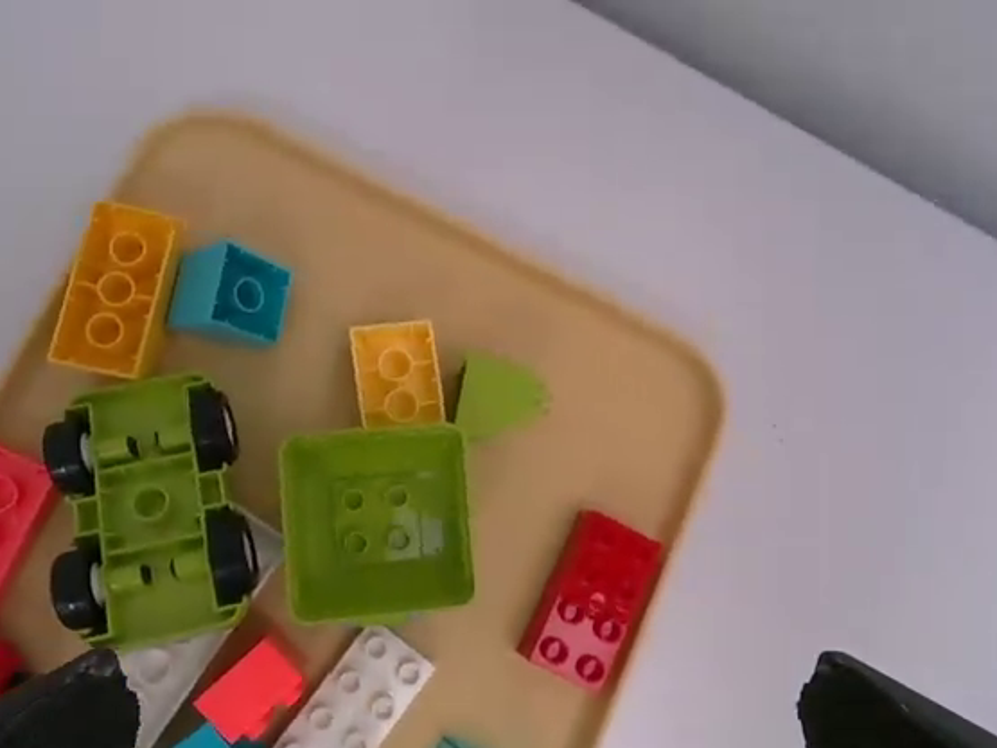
- With the origin at the orange block located at x=117, y=288 and x increasing to the left in the image, is the red block located at x=590, y=601's x coordinate negative or positive?
- negative
- Which appears later when sweeping across the photo from right to left, the red block located at x=590, y=601 or the orange block located at x=117, y=288?
- the orange block
